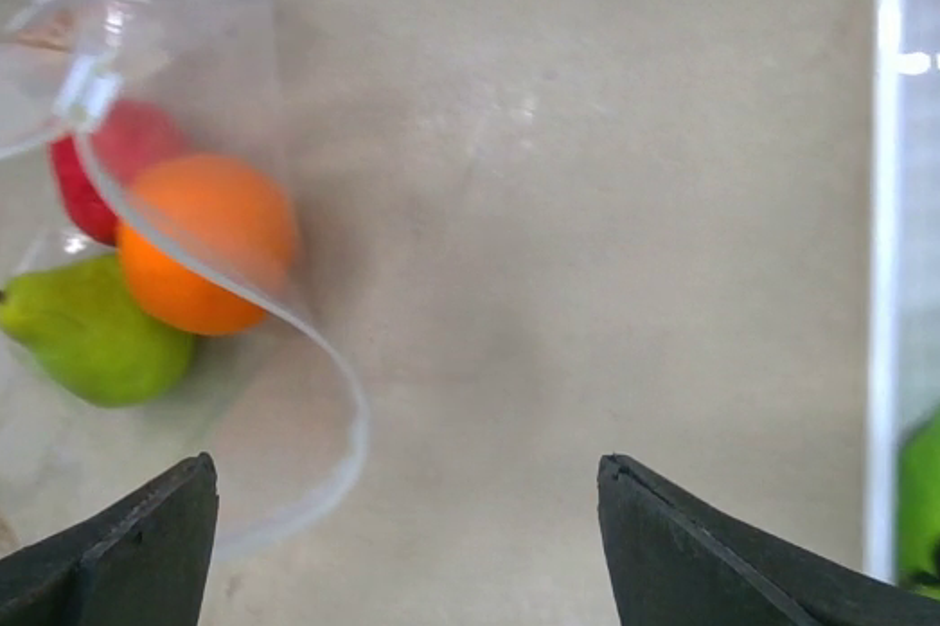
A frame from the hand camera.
Query: If this picture were projected onto a translucent screen, which side would the yellow-green fruit at 114,355 be on for someone watching from behind it: right or left?
1. left
2. right
Result: 2.
Query: Someone who gets it wrong says the orange fruit at 214,202 is on which side of the gripper in the camera view, right or left?
1. left
2. right
Result: 2.
Query: A curtain is raised over the photo from its bottom edge. Which of the orange fruit at 214,202 or the yellow-green fruit at 114,355 gets covered first?
1. the orange fruit
2. the yellow-green fruit
Result: 2.
